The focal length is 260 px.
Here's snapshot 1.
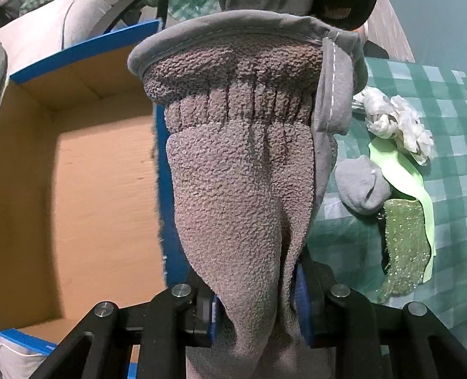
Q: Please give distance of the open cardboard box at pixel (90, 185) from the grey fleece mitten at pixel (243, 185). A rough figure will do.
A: Around 283 mm, point to point.
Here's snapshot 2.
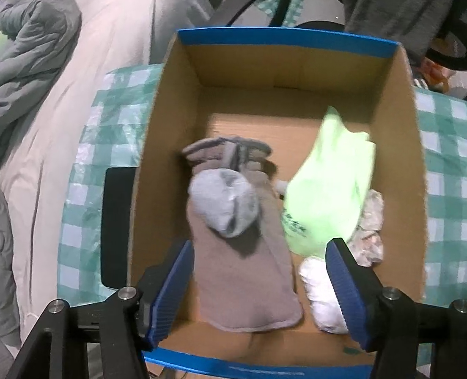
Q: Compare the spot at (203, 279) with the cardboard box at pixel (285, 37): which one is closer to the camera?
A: The cardboard box at pixel (285, 37), I think.
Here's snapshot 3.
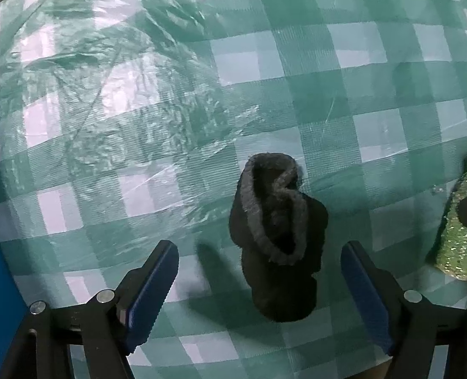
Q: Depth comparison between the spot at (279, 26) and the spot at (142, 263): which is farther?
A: I think the spot at (142, 263).
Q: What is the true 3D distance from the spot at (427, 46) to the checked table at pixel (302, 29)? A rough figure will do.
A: It comes to 92 mm.
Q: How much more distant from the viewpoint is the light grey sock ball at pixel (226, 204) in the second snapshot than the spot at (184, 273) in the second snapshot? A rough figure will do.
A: 111 mm farther.
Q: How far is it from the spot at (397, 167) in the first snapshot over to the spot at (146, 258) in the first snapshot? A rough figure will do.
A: I'd say 288 mm.
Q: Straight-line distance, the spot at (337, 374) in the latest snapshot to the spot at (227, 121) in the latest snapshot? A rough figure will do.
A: About 209 mm apart.
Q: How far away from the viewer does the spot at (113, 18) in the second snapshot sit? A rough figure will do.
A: 716 mm from the camera.
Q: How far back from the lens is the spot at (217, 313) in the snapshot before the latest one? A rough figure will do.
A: I'd say 254 mm.
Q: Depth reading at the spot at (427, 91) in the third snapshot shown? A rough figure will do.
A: 122 mm, roughly.
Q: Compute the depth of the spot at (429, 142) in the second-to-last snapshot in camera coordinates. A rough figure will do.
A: That's 268 mm.
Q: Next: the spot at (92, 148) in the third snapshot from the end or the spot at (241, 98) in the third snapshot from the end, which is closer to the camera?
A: The spot at (241, 98) in the third snapshot from the end, by the look of it.
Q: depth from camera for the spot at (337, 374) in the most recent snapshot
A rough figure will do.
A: Maybe 160 mm.
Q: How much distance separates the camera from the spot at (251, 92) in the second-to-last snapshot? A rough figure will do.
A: 312 mm, roughly.
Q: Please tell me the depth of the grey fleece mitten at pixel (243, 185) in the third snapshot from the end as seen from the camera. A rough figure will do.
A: 78 mm from the camera.
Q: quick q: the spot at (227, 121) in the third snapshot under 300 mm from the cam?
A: yes
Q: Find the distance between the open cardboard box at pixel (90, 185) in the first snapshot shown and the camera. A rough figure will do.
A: Roughly 293 mm.
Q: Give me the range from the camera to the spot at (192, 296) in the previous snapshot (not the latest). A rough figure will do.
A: About 283 mm from the camera.
